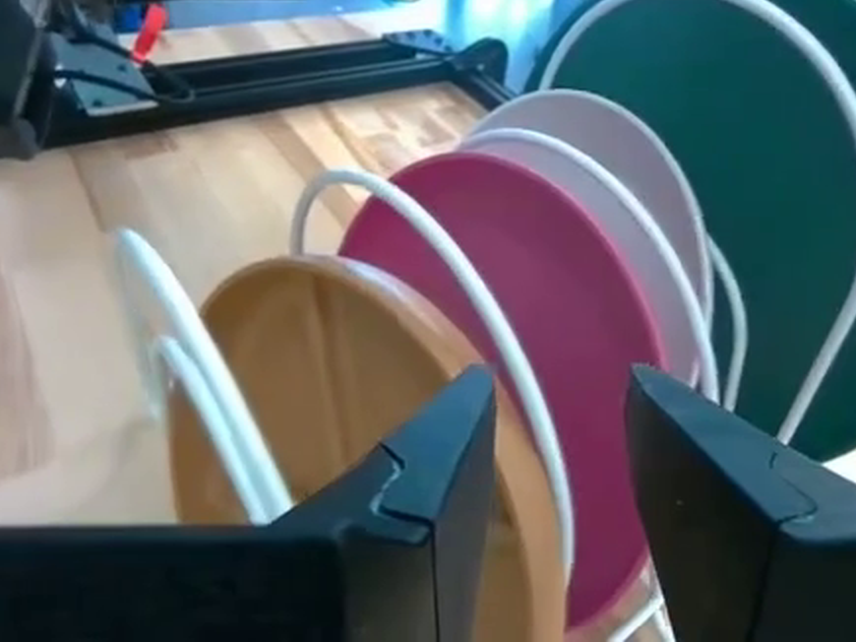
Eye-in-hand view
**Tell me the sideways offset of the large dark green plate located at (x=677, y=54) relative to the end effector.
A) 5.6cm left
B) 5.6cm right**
B

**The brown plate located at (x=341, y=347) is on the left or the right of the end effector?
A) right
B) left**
B

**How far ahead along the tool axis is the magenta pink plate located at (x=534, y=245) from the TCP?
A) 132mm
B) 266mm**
A

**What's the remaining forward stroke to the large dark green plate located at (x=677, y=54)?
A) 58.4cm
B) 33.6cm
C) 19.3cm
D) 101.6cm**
C

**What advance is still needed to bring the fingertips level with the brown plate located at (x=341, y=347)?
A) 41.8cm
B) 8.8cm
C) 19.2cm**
B

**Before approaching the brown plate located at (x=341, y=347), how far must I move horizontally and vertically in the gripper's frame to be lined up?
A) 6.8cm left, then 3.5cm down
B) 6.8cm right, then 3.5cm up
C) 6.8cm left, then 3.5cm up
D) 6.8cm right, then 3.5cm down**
A

